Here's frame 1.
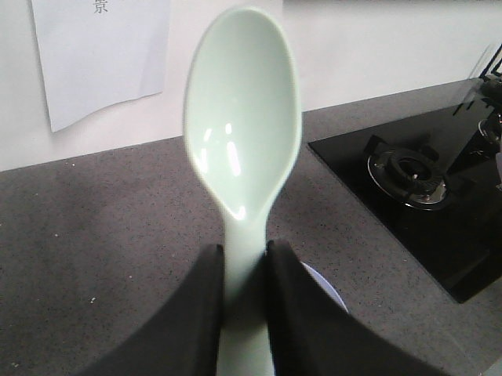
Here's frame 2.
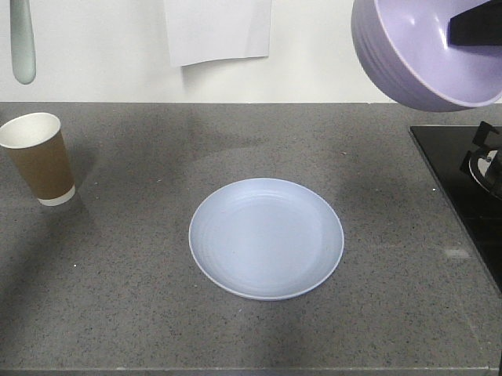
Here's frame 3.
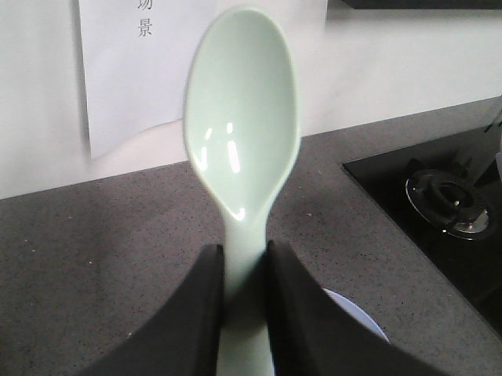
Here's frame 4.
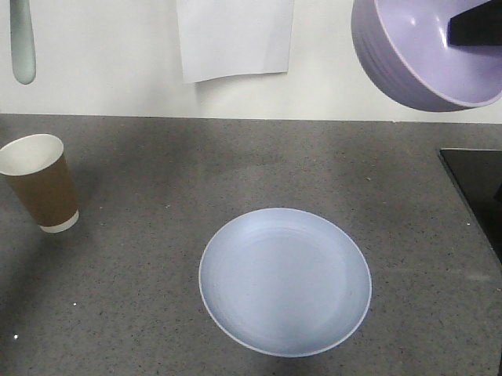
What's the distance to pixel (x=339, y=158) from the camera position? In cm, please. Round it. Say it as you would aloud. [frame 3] Eighty-one centimetres
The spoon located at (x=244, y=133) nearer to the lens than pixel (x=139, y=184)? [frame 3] Yep
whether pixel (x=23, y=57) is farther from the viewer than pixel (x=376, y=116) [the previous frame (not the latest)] Nope
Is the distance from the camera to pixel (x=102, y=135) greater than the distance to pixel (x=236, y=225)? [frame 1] Yep
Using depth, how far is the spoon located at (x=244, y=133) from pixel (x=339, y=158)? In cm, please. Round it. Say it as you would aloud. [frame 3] Seventy-one centimetres
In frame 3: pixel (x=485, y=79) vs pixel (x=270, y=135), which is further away Pixel (x=485, y=79)
